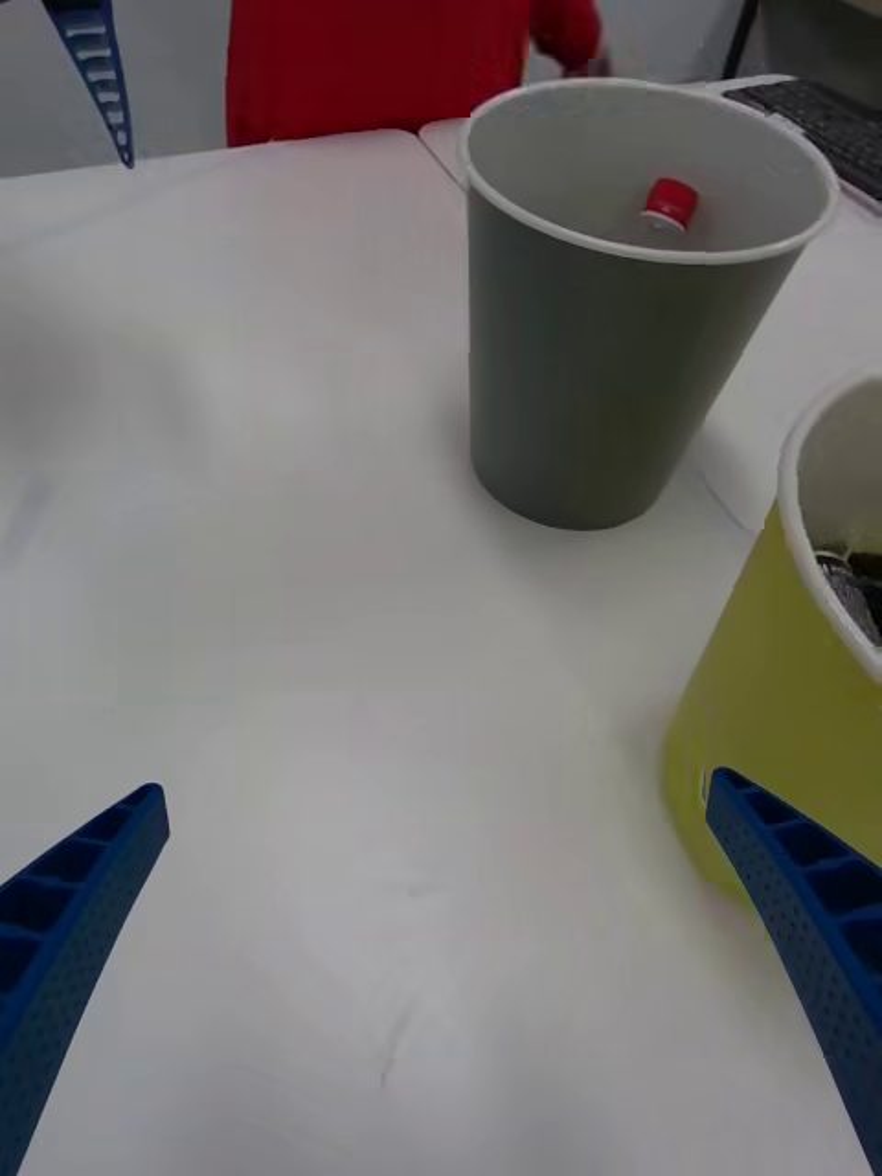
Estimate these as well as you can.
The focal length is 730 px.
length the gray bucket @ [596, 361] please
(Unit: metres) approximately 0.263 m
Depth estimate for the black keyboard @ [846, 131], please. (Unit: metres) approximately 0.901 m
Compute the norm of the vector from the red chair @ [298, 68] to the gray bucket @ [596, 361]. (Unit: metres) approximately 0.670 m
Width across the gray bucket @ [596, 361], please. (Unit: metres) approximately 0.169 m
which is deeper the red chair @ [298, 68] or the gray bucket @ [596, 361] the red chair
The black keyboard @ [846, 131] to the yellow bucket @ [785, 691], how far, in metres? approximately 0.972 m
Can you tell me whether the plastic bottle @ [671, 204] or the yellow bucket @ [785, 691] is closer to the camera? the yellow bucket
